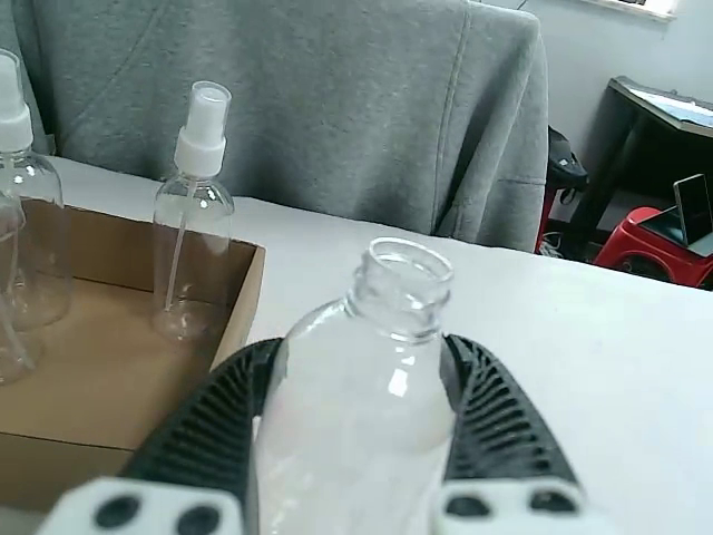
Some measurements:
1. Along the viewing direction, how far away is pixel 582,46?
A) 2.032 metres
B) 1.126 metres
A)
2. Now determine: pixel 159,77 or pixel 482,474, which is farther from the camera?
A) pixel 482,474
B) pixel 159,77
B)
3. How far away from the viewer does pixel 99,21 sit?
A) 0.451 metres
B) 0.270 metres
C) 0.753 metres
A)
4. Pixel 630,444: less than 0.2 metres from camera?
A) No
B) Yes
A)
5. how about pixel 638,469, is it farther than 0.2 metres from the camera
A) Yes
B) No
A)
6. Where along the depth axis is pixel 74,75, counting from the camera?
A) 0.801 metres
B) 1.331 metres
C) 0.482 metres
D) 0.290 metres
C)
